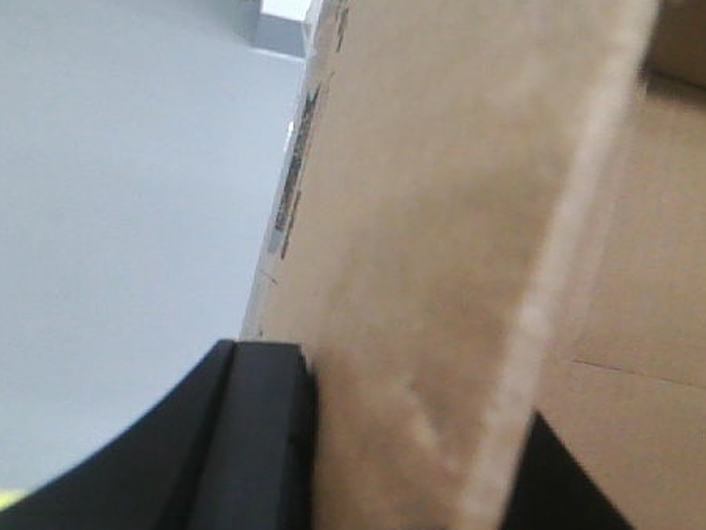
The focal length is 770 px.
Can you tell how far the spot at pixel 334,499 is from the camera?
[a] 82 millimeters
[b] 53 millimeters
a
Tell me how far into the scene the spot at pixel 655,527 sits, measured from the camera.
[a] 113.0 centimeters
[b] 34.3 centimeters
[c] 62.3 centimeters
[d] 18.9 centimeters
b
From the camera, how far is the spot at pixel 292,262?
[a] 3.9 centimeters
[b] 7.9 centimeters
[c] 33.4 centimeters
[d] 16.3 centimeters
d
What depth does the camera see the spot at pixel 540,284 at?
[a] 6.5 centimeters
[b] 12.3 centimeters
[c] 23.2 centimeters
a
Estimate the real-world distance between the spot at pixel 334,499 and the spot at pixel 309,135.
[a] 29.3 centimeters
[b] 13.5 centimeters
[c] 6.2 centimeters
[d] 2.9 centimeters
b
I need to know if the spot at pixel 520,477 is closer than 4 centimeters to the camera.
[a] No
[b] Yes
a
